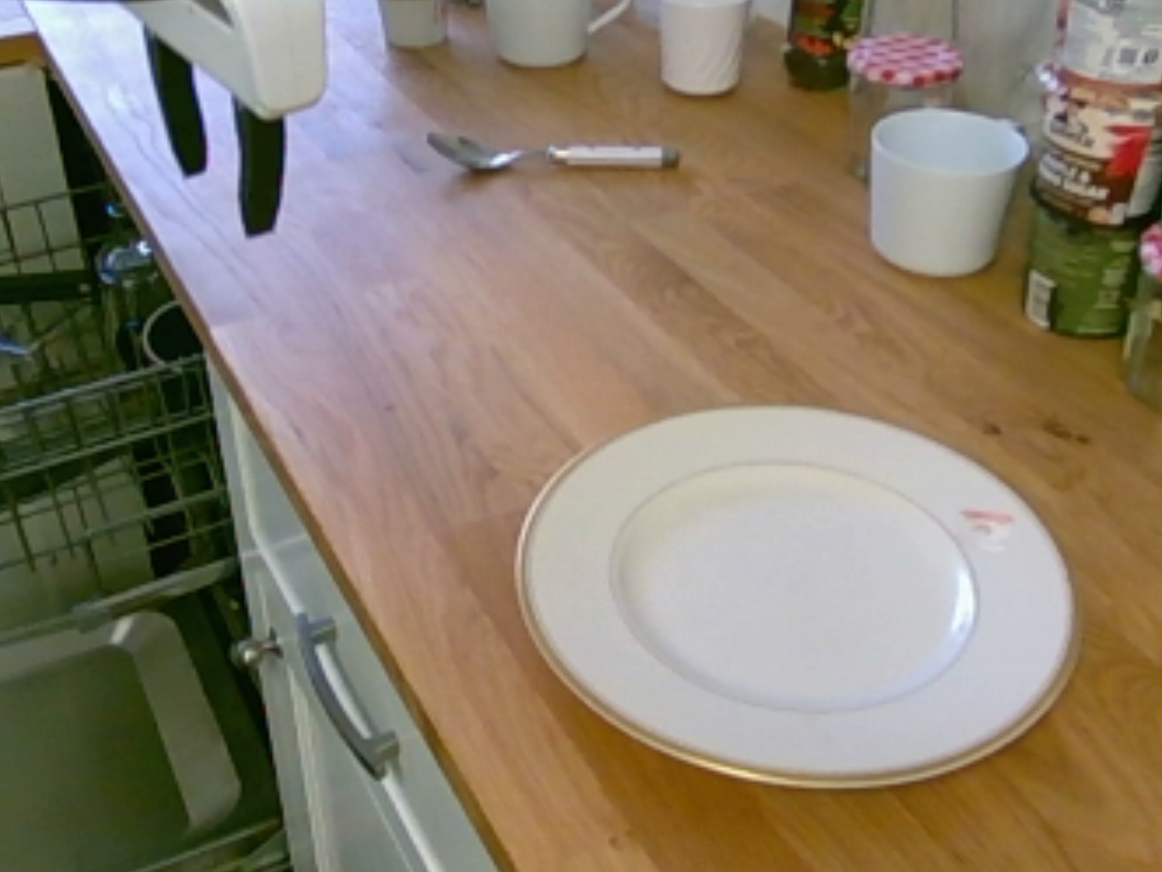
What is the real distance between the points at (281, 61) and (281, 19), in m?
0.02
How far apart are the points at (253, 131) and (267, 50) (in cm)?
7.3
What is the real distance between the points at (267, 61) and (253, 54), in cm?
0.8
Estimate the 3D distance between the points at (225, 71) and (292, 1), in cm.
6.3
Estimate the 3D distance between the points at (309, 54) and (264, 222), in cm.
12.9
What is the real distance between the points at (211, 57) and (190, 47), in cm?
2.6
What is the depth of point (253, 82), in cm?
67.3
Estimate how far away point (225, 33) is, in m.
0.69
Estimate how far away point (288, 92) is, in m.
0.68
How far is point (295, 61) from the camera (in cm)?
67.7
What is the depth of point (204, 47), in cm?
71.4
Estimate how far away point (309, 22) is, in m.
0.67
